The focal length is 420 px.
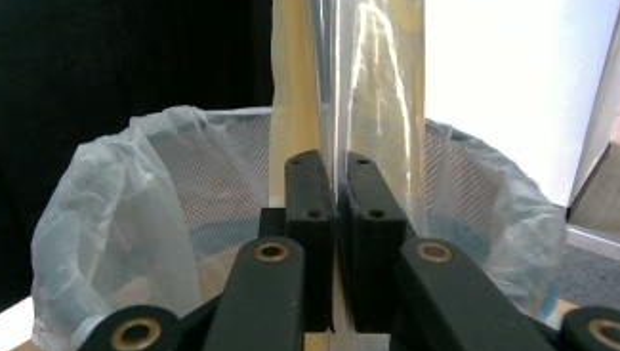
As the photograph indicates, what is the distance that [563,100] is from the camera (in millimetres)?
1536

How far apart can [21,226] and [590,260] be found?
5.952ft

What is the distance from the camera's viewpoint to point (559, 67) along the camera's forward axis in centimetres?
149.8

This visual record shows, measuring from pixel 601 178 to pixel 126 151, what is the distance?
2261 mm

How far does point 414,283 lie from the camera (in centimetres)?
6.7

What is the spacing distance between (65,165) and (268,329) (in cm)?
124.5

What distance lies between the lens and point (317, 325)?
8.5cm

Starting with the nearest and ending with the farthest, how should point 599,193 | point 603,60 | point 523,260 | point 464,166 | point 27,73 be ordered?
point 523,260
point 464,166
point 27,73
point 603,60
point 599,193

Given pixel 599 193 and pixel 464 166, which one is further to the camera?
pixel 599 193

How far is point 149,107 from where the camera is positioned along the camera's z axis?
1.222m

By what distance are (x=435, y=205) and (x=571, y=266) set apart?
150.2cm

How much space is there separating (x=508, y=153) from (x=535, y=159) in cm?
9.7

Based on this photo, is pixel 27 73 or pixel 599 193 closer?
pixel 27 73

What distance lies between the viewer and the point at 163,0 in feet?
3.722

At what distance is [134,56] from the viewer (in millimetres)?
1130

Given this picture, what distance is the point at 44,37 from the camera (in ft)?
3.144

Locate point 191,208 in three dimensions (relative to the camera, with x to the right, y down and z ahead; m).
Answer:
(-0.088, 0.025, 0.305)

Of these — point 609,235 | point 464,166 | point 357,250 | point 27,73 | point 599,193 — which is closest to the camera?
point 357,250

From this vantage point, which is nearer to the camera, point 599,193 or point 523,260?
point 523,260

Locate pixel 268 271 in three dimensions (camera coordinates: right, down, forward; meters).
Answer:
(-0.007, 0.016, 0.067)

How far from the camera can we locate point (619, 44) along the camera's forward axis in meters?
1.517

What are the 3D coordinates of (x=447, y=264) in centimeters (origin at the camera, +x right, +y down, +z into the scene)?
(2.3, 1.5, 7.1)

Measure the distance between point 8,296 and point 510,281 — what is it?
4.486 feet
